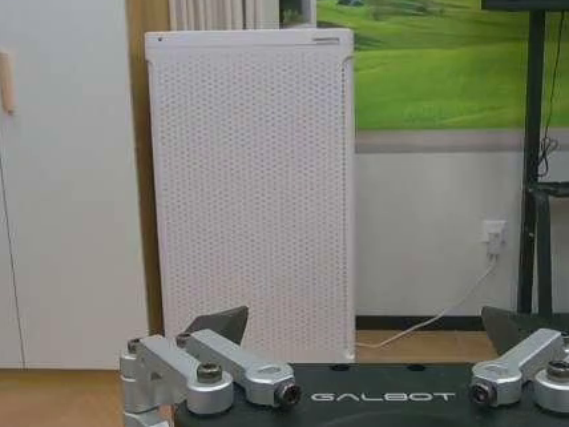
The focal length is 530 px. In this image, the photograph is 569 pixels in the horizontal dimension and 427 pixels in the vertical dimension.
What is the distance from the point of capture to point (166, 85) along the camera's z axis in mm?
1426

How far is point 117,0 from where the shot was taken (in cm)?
142.8

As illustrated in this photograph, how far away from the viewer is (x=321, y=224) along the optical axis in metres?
1.437

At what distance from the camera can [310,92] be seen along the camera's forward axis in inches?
54.11

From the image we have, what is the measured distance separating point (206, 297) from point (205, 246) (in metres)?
0.148

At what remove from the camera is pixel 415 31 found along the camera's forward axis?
178.4 cm

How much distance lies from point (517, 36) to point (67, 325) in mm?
1738

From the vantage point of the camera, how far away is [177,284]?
1.536m

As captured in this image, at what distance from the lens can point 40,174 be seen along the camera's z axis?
155.6cm

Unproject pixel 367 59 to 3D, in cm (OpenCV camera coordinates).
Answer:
(29.5, -54.7, 182.7)

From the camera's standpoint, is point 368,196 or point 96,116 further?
point 368,196

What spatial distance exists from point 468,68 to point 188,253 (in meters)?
1.139

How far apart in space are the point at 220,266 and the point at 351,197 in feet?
1.390

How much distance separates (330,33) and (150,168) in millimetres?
648

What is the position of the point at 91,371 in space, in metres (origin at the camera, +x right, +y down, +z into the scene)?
(-0.614, 0.506, 1.758)

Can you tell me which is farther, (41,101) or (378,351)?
(378,351)

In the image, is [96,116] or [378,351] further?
[378,351]

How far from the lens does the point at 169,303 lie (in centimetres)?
155.3

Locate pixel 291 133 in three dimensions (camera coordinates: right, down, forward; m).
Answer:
(0.021, -0.212, 1.402)

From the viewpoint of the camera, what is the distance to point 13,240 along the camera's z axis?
1.608m

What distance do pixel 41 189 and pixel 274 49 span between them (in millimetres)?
777
